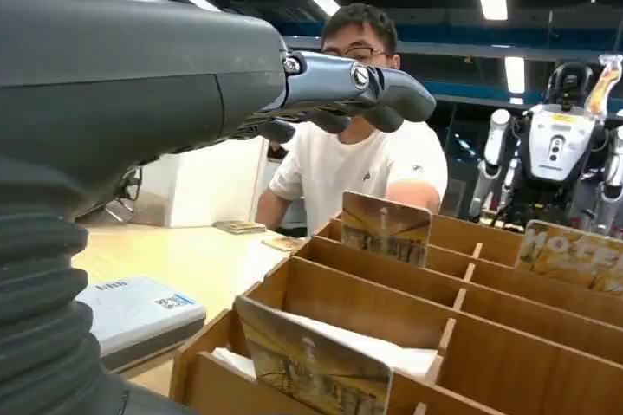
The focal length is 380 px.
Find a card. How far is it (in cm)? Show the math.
Pixel: (386, 227)
Edges: (342, 218), (428, 239)
Apparent span = √((428 - 342)² + (239 - 218)²) = 89 px
True span ≈ 5.1 cm
Distance = focal length · true span / apparent span = 380 · 5.1 / 89 = 21.8 cm
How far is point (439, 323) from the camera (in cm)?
18.8
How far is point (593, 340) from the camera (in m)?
0.181
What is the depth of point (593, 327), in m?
0.180
